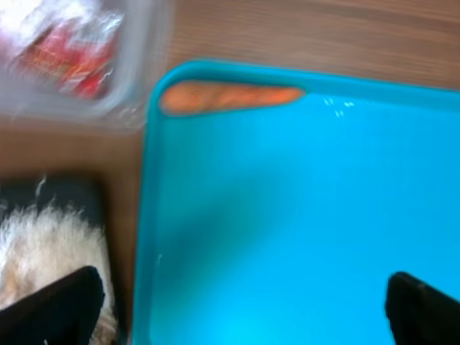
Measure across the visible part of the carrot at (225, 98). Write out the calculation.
Real span ~ 12.0 cm
Opposite edges: (161, 98), (298, 98)
Apparent span = 298 - 161 = 137 px
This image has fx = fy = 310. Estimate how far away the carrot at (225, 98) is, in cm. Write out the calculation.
Depth = focal length * real span / apparent span = 310 * 12.0 / 137 = 27.2 cm
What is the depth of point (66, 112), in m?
0.270
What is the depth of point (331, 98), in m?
0.294
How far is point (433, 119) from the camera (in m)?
0.307
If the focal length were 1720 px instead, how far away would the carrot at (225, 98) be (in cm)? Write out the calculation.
Depth = focal length * real span / apparent span = 1720 * 12.0 / 137 = 150.7 cm
